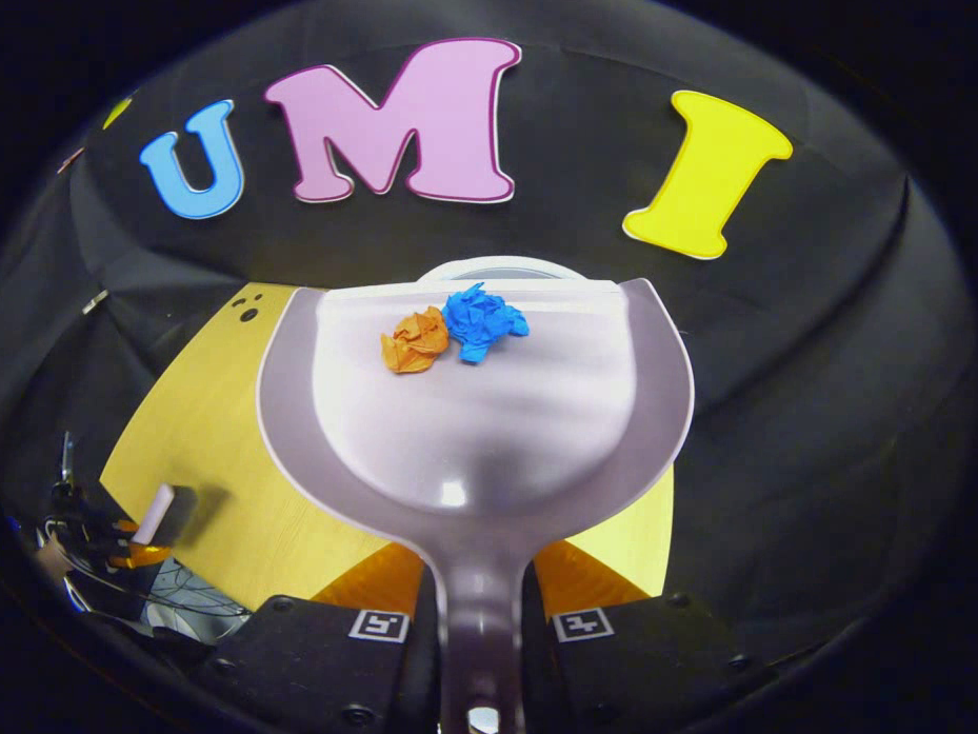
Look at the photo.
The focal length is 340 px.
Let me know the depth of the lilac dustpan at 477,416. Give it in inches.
approximately 6.4 inches
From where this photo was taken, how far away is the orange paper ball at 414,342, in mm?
approximately 170 millimetres
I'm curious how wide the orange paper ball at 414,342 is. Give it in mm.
approximately 38 millimetres
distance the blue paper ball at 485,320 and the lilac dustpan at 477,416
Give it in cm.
approximately 5.4 centimetres
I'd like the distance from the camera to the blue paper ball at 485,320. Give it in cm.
approximately 16.6 centimetres
